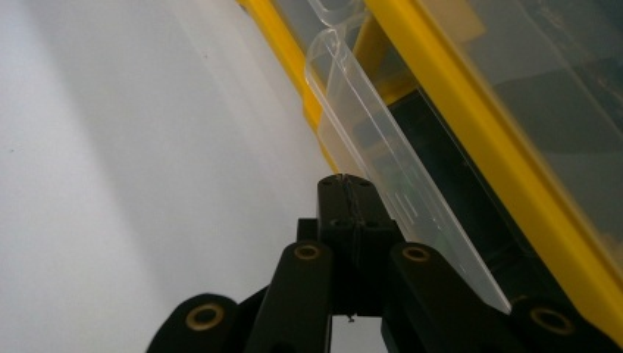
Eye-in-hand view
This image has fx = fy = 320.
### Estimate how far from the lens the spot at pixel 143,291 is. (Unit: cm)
about 17.2 cm

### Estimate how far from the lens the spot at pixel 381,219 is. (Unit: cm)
about 8.5 cm

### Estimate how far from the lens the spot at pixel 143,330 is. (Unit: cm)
about 16.8 cm

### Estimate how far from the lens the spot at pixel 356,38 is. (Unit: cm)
about 11.1 cm

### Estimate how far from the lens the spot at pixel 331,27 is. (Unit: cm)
about 11.3 cm

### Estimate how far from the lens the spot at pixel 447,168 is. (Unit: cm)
about 17.9 cm

